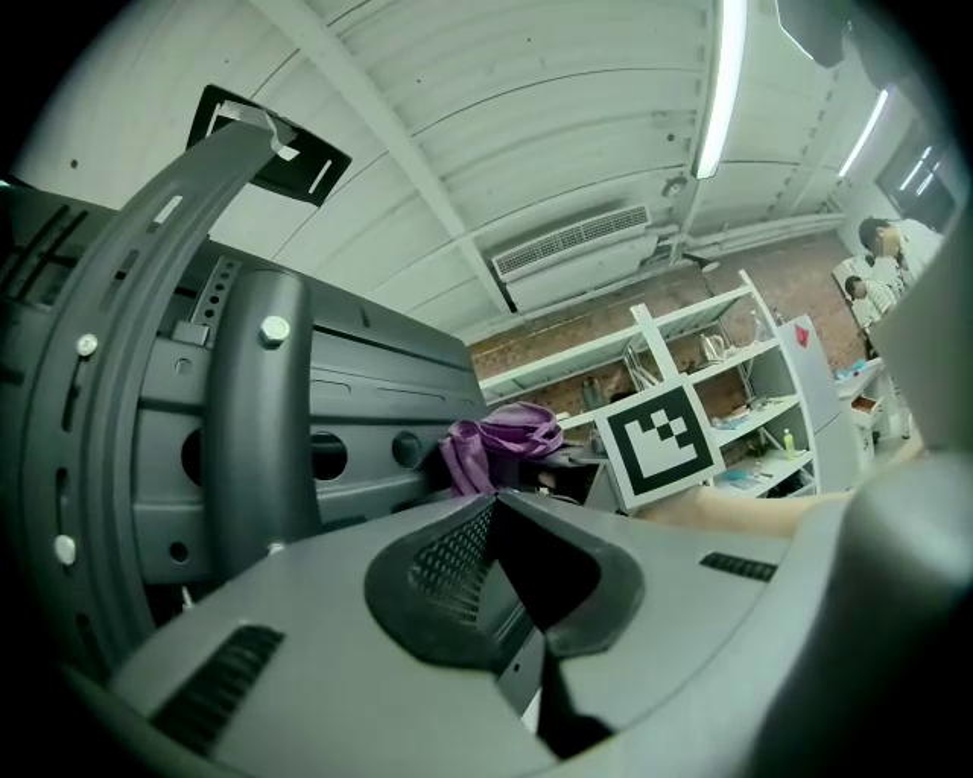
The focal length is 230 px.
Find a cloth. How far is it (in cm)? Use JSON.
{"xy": [519, 430], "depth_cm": 18.0}
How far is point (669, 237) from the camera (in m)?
1.49
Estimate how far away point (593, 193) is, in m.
1.32
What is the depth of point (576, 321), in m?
2.12
